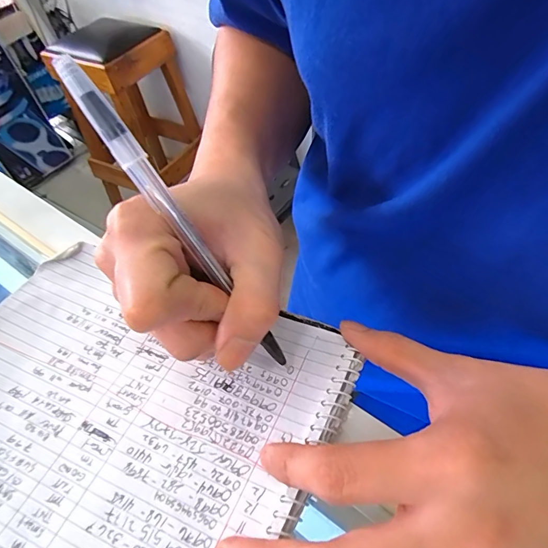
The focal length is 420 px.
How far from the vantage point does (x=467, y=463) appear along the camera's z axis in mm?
127

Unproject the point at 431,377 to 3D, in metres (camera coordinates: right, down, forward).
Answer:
(0.070, 0.046, 0.179)

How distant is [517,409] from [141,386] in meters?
0.173

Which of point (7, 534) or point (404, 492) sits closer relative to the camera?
point (404, 492)

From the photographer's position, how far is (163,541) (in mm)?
175

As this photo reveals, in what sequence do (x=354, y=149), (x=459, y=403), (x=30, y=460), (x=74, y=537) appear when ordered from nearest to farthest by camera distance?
(x=459, y=403) → (x=74, y=537) → (x=30, y=460) → (x=354, y=149)

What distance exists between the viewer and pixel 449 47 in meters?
0.162

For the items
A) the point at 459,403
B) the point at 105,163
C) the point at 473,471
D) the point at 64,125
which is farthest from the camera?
the point at 64,125

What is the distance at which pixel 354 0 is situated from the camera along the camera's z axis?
0.586 feet

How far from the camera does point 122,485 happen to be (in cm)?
19.0

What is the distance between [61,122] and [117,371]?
2317 millimetres

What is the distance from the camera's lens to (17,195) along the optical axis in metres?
1.241

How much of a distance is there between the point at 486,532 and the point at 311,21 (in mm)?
220

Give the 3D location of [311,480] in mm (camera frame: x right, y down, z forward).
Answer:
(14, 75, 150)

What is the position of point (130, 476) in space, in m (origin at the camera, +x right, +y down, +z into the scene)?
(-0.063, 0.091, 0.192)

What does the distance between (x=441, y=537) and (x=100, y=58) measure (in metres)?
1.521

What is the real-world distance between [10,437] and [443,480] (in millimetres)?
198

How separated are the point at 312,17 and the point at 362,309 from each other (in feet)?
0.607

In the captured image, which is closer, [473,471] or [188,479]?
[473,471]

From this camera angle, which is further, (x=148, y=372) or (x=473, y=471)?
(x=148, y=372)

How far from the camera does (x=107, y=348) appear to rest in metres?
0.235

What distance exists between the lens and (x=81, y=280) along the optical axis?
0.263 m

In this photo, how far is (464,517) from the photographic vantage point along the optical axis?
12.5cm
